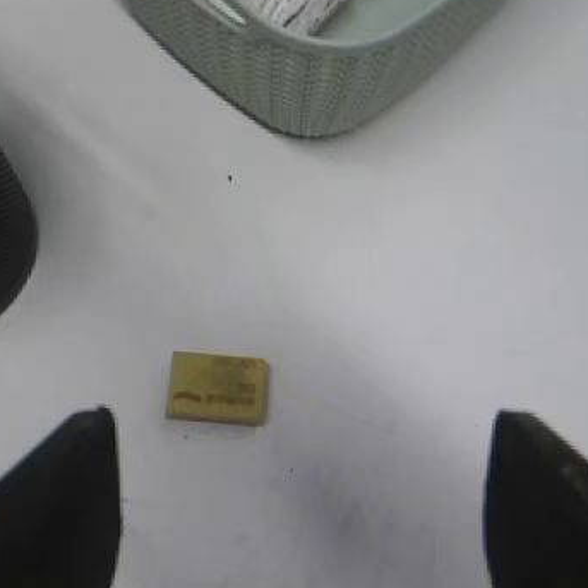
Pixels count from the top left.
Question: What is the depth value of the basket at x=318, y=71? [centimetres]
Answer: 25.5 centimetres

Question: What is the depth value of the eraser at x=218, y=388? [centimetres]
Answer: 28.4 centimetres

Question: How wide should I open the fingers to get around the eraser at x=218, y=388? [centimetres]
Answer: 2.2 centimetres

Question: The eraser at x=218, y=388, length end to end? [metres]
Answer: 0.033 metres

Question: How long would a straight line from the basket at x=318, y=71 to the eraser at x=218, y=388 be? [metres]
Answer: 0.110 metres

